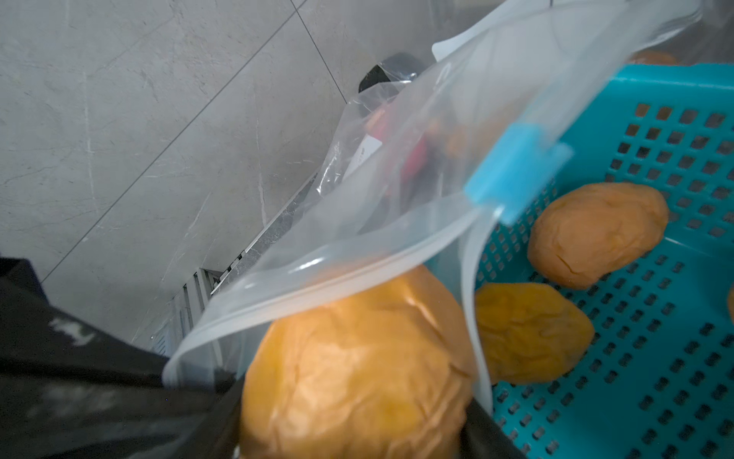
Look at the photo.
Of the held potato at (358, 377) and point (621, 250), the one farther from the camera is point (621, 250).
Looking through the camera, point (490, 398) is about 8.4 centimeters away.
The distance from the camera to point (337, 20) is 45.9 centimeters.
